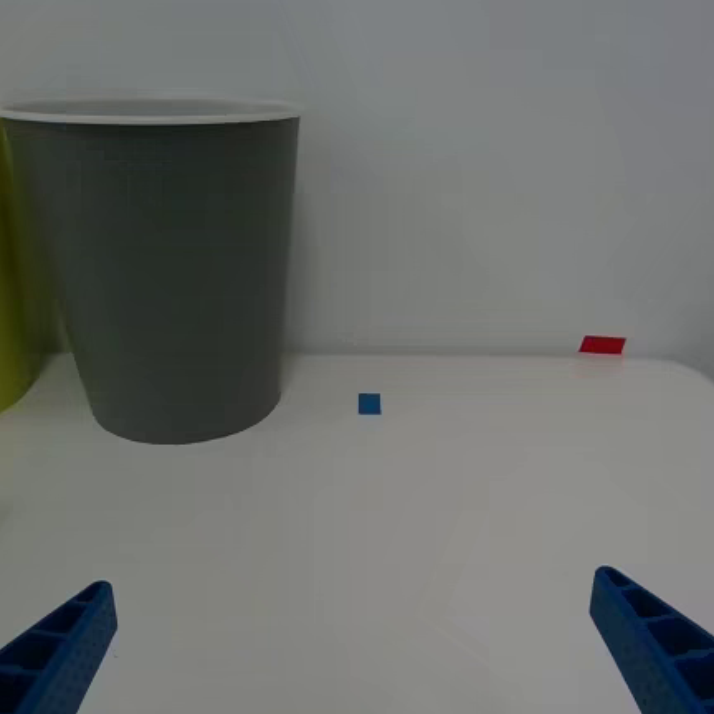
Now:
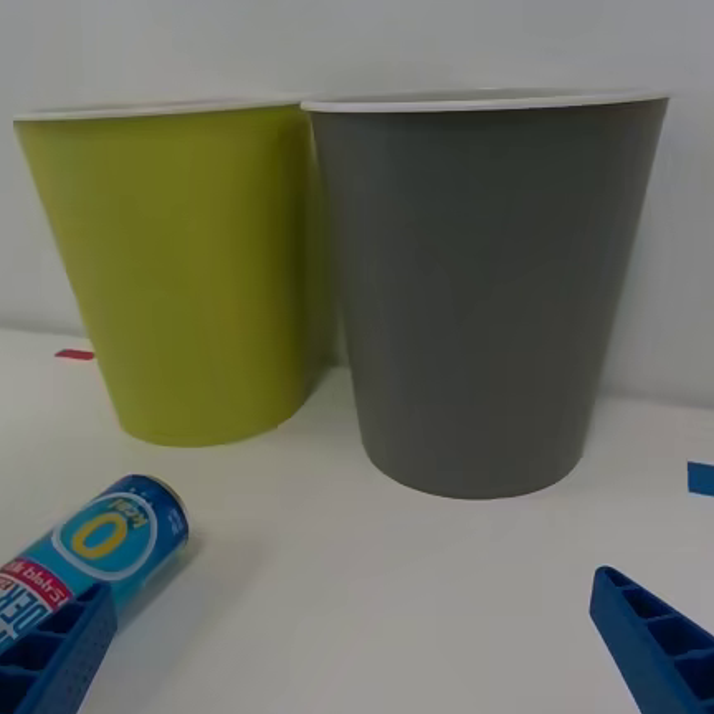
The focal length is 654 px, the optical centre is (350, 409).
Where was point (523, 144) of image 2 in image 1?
[186, 152]
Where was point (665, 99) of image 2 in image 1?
[297, 119]
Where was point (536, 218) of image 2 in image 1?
[206, 209]
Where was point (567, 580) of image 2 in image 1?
[269, 489]
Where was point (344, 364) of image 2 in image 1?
[66, 348]
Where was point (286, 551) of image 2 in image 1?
[30, 508]
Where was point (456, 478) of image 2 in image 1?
[176, 428]
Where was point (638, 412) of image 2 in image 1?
[324, 362]
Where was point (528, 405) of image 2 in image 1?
[225, 360]
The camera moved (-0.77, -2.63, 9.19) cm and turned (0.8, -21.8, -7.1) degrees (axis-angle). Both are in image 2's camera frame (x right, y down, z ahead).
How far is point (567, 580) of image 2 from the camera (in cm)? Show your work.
Same point in image 1: (269, 489)
Lens distortion: small
Corrected for the turn = (269, 489) rotated by (-0.8, 21.8, 7.1) degrees = (511, 505)
Disparity in y = 505 − 580 = -75 px
Pixels from centre = 505 − 409 = 96 px
Depth = (focal length × move down − pixels from centre × move ahead) ÷ disparity = (654 × (-2.63) − 96 × 9.19) ÷ (-75) = (-1720.02 − 882.24) ÷ (-75) = -2602.26 ÷ (-75) = 34.7 cm
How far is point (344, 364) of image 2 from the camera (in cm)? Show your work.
Same point in image 1: (66, 348)
Lens distortion: small
Corrected for the turn = (66, 348) rotated by (-0.8, 21.8, 7.1) degrees = (339, 345)
Disparity in y = 345 − 364 = -19 px
Pixels from centre = 345 − 409 = -64 px
Depth = (focal length × move down − pixels from centre × move ahead) ÷ disparity = (654 × (-2.63) − (-64) × 9.19) ÷ (-19) = (-1720.02 − (-588.16)) ÷ (-19) = -1131.86 ÷ (-19) = 59.6 cm
